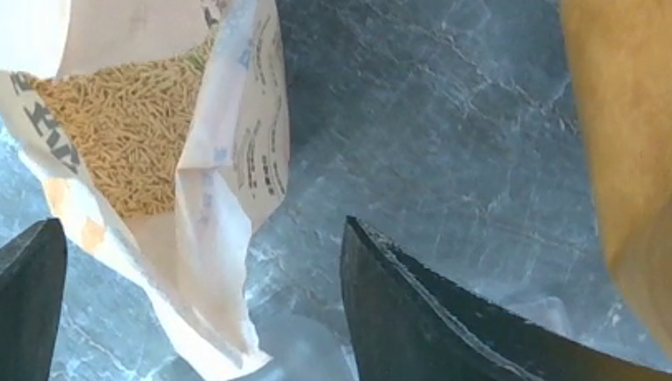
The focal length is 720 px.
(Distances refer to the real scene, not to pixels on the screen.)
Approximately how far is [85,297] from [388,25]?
235mm

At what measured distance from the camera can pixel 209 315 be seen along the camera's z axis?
21.2cm

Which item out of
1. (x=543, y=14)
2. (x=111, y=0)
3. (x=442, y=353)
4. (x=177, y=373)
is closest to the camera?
(x=442, y=353)

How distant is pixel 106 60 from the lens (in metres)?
0.159

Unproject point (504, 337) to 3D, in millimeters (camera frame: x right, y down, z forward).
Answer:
(20, 17, 91)

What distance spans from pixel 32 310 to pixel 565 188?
1.081ft

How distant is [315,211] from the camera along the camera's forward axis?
40.3 cm

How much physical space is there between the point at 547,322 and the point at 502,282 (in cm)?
3.0

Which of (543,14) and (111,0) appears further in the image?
(543,14)

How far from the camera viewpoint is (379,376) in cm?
12.4

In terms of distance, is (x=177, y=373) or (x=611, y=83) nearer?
(x=611, y=83)

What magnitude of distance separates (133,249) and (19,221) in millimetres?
255

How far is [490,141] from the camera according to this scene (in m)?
0.396

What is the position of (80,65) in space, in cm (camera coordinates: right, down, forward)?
(-5.5, -2.7, 14.6)

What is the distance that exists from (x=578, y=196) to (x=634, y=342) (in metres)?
0.081

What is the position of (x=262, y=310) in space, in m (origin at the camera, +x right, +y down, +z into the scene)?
(-0.043, 0.068, 0.410)

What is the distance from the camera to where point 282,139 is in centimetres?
33.3

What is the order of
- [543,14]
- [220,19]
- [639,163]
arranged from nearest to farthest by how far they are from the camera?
[220,19], [639,163], [543,14]

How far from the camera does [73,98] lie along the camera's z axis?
18.2 centimetres

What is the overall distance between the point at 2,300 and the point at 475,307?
0.067m

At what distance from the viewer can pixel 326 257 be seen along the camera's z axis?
0.406 meters

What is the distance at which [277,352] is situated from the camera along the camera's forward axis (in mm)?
412

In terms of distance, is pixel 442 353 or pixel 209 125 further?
pixel 209 125
